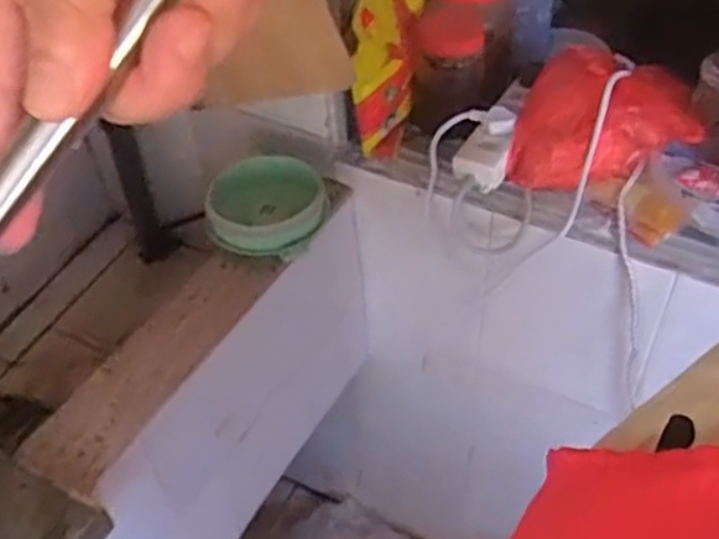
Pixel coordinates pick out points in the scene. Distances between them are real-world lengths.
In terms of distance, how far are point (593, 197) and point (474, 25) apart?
239 millimetres

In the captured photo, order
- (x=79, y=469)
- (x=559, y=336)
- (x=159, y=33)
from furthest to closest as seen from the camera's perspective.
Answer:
(x=559, y=336), (x=79, y=469), (x=159, y=33)

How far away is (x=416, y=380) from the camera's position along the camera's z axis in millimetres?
1177

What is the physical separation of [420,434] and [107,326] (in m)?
0.49

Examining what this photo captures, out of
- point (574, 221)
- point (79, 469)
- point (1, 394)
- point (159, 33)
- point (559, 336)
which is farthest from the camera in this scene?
point (1, 394)

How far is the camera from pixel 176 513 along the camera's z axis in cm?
83.7

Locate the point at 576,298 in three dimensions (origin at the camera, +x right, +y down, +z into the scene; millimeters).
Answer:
(245, 33, 901)

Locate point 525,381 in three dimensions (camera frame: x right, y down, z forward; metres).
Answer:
(0.216, 0.145, 1.047)

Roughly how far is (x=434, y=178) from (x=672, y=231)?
10.12 inches

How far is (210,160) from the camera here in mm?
1012

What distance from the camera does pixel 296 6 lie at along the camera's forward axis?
0.75 metres

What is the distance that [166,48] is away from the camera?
0.21 meters

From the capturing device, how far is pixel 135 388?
0.77 m

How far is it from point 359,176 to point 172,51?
0.72m

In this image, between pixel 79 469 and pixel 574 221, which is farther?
pixel 574 221

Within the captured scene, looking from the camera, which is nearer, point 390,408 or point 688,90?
point 688,90

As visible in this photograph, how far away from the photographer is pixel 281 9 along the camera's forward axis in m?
0.76

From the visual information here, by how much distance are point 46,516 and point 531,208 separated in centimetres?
53.6

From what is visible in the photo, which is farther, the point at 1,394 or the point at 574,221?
the point at 1,394

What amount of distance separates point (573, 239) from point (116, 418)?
0.48m

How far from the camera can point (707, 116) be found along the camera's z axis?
0.79m

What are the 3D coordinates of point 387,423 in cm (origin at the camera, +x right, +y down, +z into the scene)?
(4.7, 24.4, 130.1)

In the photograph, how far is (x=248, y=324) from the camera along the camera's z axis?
0.82 meters
